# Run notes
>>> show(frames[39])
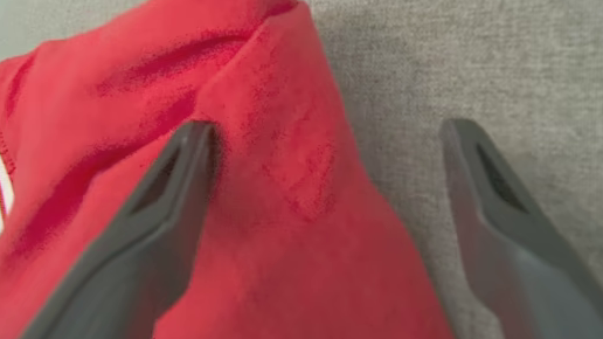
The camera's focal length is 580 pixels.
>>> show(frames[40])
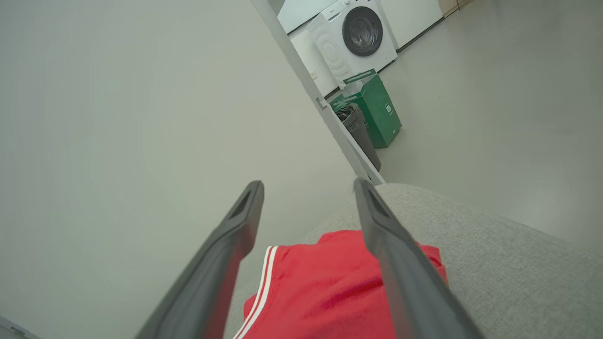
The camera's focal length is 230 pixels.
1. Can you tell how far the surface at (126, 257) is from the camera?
Around 495 mm
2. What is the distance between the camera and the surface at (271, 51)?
Around 478 mm
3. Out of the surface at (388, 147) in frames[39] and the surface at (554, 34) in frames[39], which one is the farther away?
The surface at (388, 147) in frames[39]
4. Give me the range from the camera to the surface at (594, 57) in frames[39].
Around 87 mm
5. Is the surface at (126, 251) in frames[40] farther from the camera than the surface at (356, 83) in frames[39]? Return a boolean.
True
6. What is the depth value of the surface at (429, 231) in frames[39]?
Around 111 mm
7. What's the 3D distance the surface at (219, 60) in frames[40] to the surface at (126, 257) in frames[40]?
Around 465 mm
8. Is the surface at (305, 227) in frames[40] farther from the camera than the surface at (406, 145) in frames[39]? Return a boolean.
True
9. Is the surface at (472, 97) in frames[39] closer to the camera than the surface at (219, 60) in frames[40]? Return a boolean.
True
